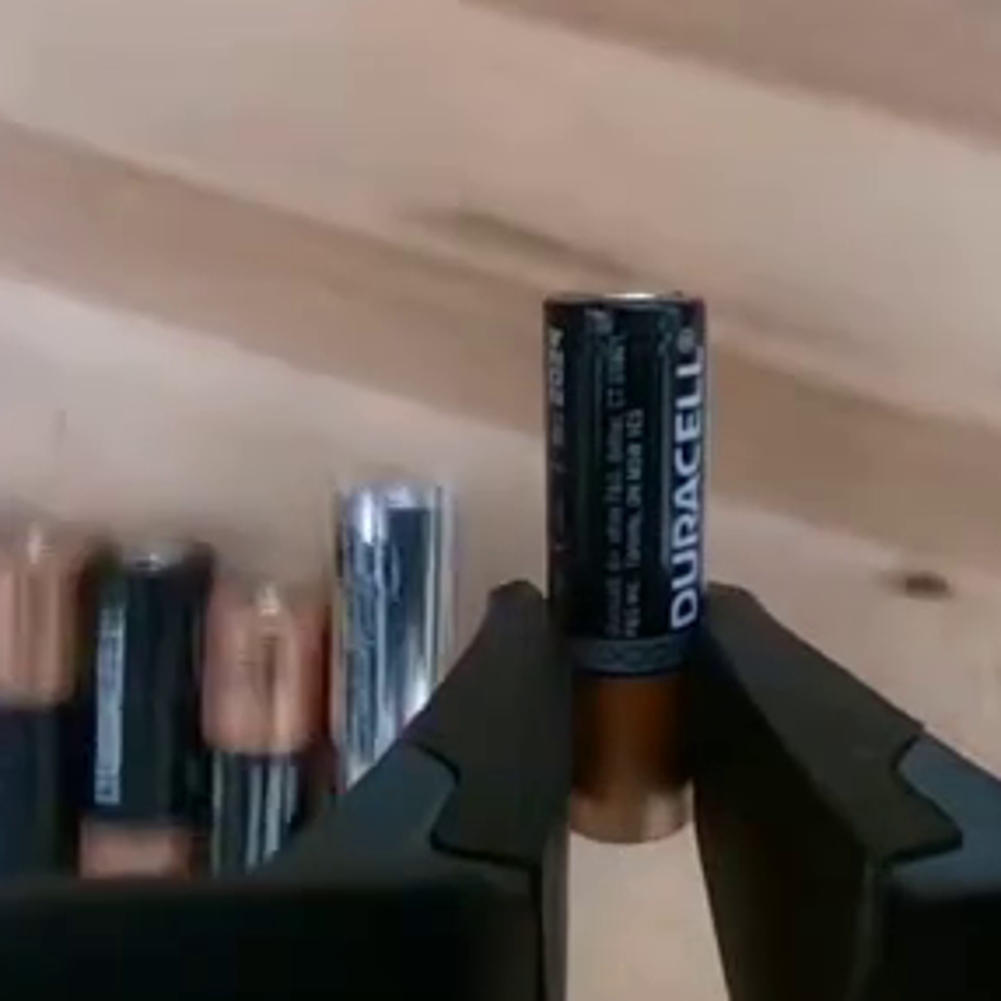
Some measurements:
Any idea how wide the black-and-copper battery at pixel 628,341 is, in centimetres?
1.3 cm
